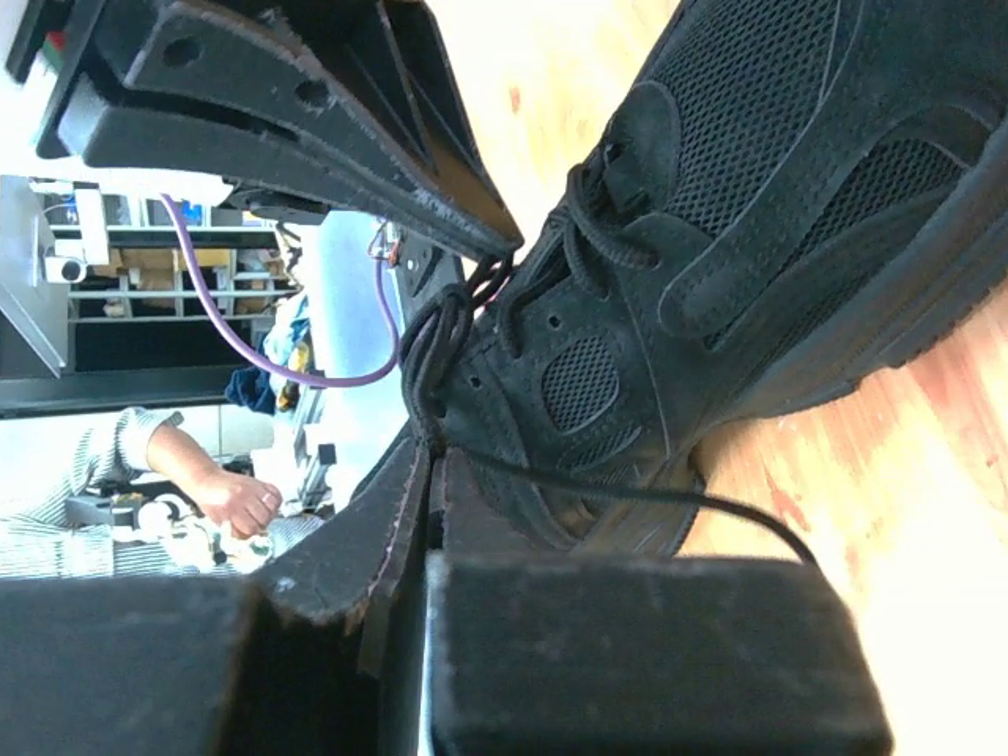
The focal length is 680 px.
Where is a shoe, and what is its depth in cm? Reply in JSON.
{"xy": [844, 140], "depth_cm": 12.5}
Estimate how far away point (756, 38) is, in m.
0.131
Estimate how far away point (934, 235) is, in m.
0.137
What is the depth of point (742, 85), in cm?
13.3
